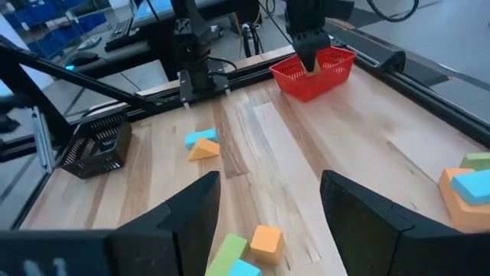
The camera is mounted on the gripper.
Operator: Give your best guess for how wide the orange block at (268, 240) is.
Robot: Around 3.7 centimeters.
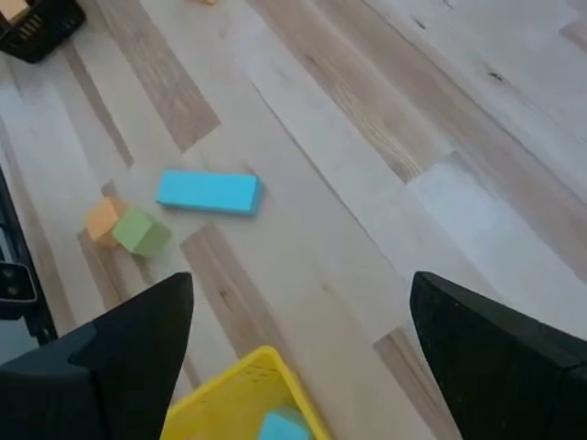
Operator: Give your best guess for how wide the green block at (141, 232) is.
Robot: Around 4.3 centimeters.
